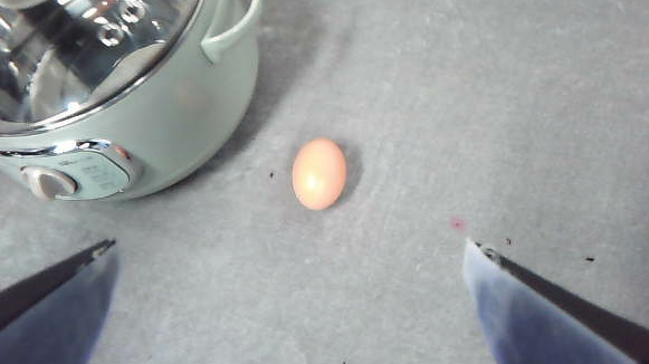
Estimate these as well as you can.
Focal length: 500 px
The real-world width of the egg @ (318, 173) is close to 1.7 in.
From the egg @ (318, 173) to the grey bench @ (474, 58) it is 6.9 in.
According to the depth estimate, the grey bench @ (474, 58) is 17.2 in from the camera.
